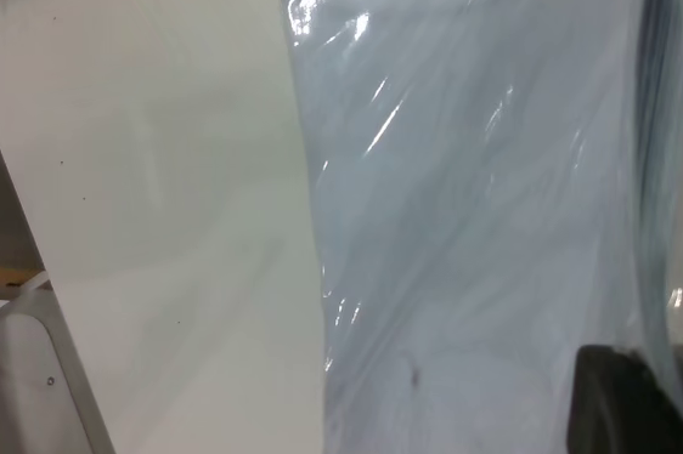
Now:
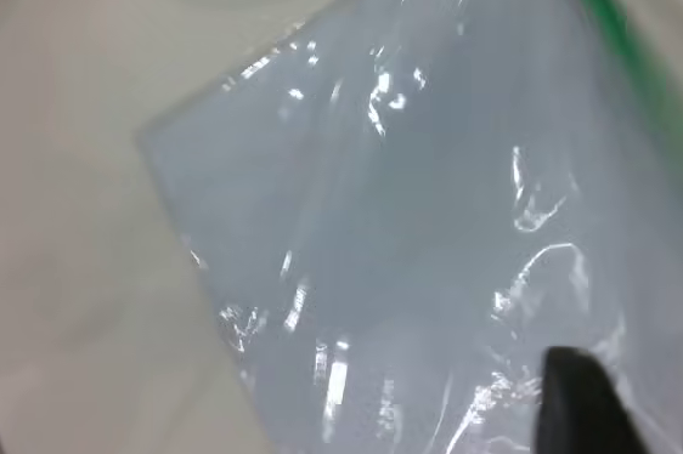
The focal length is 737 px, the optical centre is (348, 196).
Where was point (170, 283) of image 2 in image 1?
[261, 209]
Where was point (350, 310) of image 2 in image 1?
[458, 258]
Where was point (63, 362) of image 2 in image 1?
[143, 279]
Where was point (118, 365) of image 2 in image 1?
[201, 289]
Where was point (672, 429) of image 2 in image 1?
out of view
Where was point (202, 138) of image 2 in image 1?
[304, 56]
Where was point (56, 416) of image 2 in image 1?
[133, 334]
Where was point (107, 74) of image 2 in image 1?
out of view
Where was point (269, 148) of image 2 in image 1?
[379, 73]
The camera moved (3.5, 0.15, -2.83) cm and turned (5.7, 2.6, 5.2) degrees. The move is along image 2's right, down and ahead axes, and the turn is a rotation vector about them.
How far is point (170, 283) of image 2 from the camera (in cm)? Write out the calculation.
Same point in image 1: (261, 209)
Lens distortion: small
With the camera's turn undone = (261, 209) rotated by (-5.7, -2.6, -5.2) degrees = (231, 292)
Disparity in x = 231 - 170 = 61 px
Pixels from centre = 231 - 348 = -117 px
Depth = (focal length × move right - pixels from centre × move ahead) / disparity = (737 × 3.5 - (-117) × (-2.83)) / 61 = (2579.5 - 331.11) / 61 = 2248.39 / 61 = 36.9 cm
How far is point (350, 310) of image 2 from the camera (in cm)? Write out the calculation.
Same point in image 1: (458, 258)
Lens distortion: small
With the camera's turn undone = (458, 258) rotated by (-5.7, -2.6, -5.2) degrees = (434, 323)
Disparity in x = 434 - 350 = 84 px
Pixels from centre = 434 - 348 = 86 px
Depth = (focal length × move right - pixels from centre × move ahead) / disparity = (737 × 3.5 - 86 × (-2.83)) / 84 = (2579.5 - (-243.38)) / 84 = 2822.88 / 84 = 33.6 cm
